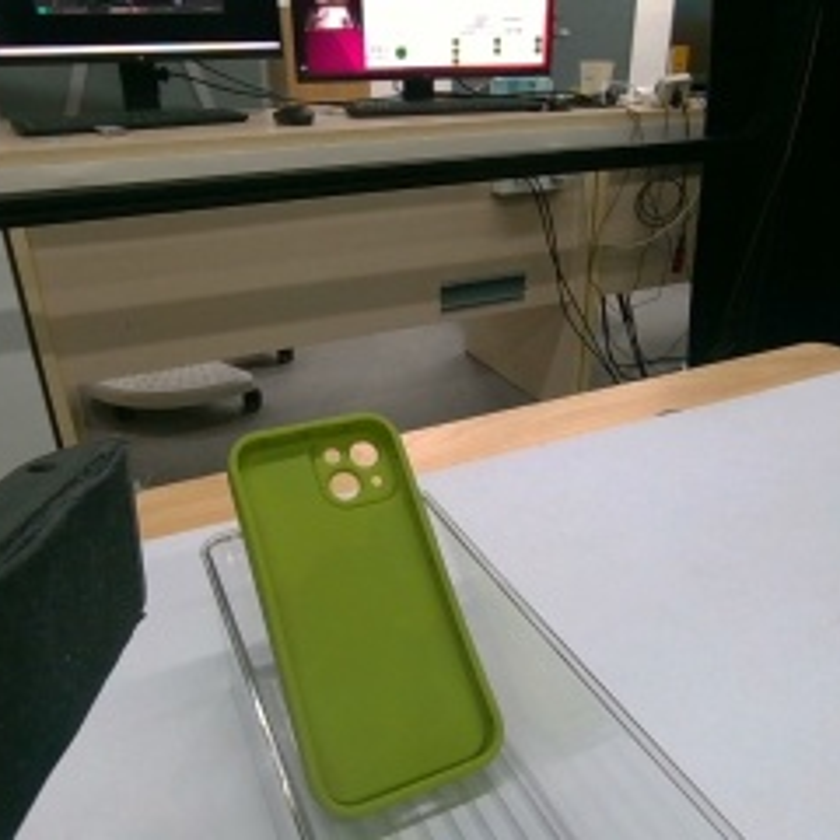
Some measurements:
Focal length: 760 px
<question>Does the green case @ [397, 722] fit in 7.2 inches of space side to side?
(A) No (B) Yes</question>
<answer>B</answer>
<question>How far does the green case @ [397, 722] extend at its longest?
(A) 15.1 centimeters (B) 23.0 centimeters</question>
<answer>A</answer>
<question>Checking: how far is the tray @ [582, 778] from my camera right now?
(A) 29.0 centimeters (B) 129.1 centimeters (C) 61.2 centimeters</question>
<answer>A</answer>
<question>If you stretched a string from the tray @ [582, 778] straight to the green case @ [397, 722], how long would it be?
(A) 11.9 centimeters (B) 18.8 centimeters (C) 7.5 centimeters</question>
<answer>C</answer>
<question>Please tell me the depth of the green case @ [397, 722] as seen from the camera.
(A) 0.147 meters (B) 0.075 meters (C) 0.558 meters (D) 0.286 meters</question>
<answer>D</answer>
